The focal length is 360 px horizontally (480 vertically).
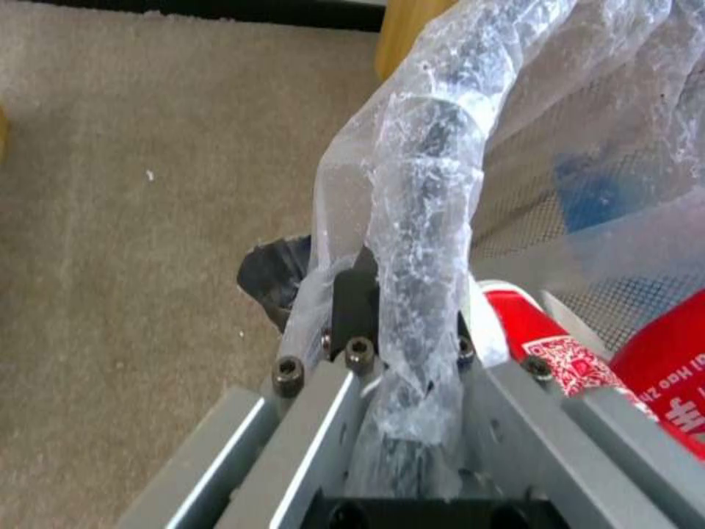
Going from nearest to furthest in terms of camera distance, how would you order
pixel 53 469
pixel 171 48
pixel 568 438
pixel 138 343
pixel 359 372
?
pixel 568 438, pixel 359 372, pixel 53 469, pixel 138 343, pixel 171 48

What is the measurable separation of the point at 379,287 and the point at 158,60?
811mm

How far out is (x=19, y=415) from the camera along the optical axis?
15.11 inches

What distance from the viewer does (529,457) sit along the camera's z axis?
0.251ft

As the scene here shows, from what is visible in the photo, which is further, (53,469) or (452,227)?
(53,469)

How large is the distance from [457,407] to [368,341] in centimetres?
2.9

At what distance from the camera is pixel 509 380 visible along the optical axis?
0.088m

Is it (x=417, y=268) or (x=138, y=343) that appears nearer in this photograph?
(x=417, y=268)

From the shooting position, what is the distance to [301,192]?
2.249ft

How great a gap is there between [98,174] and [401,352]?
63.1cm

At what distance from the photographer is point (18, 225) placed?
0.478m

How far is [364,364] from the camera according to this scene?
10.5cm

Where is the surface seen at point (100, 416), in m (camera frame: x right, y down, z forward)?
(-0.289, 0.129, 0.409)

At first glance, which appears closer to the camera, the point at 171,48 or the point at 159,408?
the point at 159,408

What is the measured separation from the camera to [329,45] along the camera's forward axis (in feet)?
3.069

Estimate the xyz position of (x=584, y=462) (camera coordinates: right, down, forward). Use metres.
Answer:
(0.045, 0.028, 0.069)

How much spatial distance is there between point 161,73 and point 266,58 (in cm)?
22.8

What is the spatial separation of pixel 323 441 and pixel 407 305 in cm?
4.2

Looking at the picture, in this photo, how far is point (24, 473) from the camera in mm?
365

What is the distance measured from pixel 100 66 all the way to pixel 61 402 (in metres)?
0.524

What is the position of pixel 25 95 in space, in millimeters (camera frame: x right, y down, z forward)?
(-553, -218, 603)

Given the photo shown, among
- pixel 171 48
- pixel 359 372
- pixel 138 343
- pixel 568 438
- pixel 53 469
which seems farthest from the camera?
pixel 171 48

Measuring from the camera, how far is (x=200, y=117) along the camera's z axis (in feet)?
2.302
